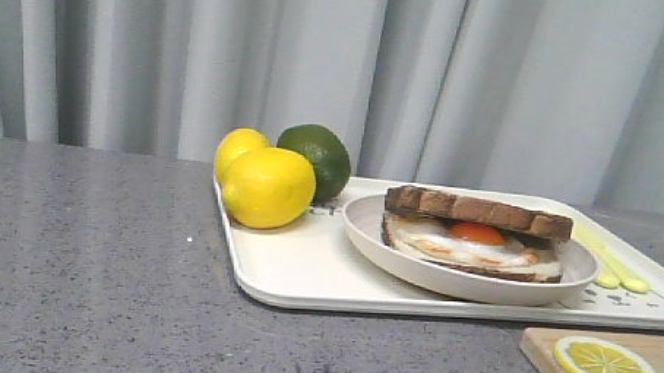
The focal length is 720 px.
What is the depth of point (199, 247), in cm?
52.7
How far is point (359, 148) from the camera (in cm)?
76.2
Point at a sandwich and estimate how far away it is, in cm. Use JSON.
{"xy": [462, 233], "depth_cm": 54.6}
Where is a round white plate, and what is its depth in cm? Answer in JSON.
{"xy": [584, 272], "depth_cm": 53.8}
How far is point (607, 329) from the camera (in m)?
0.525
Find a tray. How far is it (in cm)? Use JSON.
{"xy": [303, 265], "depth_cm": 52.8}
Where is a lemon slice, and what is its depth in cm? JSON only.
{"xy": [603, 364], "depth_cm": 42.5}
